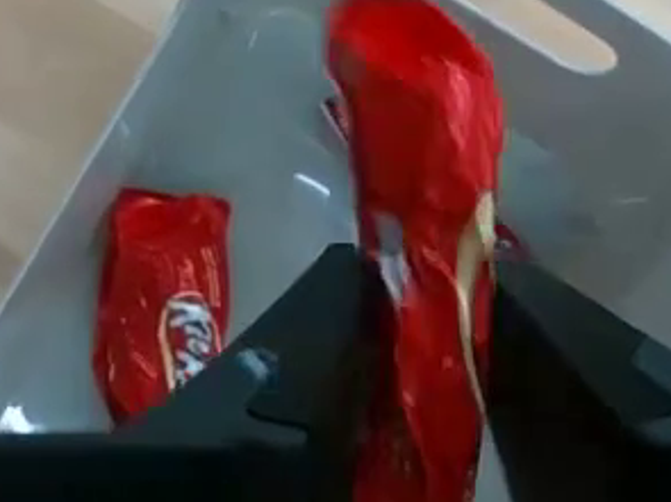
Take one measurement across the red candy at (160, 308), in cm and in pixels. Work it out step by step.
Real size ≈ 3.3 cm
Edge pixels: (98, 302), (227, 315)
Size in the image = sqrt((227 - 98)^2 + (315 - 302)^2) = 130 px
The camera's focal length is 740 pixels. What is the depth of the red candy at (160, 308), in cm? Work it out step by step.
Depth = focal length * real size / size in the image = 740 * 3.3 / 130 = 18.8 cm
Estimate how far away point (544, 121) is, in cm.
21.2
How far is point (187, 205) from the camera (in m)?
0.195
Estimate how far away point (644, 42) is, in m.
0.164
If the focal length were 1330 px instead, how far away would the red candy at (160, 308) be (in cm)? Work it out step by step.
Depth = focal length * real size / size in the image = 1330 * 3.3 / 130 = 33.8 cm
